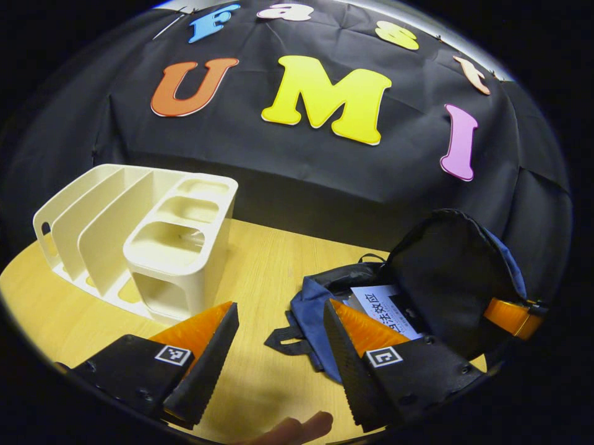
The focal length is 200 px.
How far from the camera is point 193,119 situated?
469mm

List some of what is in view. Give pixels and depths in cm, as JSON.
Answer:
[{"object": "wooden table", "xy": [253, 259], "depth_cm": 40.2}, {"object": "white-covered book", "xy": [386, 309], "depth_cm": 26.6}]

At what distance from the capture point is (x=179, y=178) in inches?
12.29

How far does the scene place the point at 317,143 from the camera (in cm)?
50.7

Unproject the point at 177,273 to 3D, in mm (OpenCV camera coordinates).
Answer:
(-111, 54, 152)

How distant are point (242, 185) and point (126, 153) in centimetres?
50.8

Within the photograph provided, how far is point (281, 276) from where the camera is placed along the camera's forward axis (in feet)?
1.234

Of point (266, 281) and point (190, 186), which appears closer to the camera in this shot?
point (190, 186)

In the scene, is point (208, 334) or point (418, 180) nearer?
point (208, 334)

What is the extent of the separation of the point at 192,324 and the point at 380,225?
1.959 feet

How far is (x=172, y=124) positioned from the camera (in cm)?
46.5

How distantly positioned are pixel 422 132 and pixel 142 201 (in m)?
0.765

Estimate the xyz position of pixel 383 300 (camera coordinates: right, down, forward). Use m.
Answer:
(0.151, 0.148, 0.287)

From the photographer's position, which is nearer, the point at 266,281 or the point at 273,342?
the point at 273,342

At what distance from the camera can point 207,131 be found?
0.488 meters

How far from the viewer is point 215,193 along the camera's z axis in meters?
0.305

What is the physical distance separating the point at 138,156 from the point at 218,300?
24.93 inches

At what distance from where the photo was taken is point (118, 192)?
0.279 metres
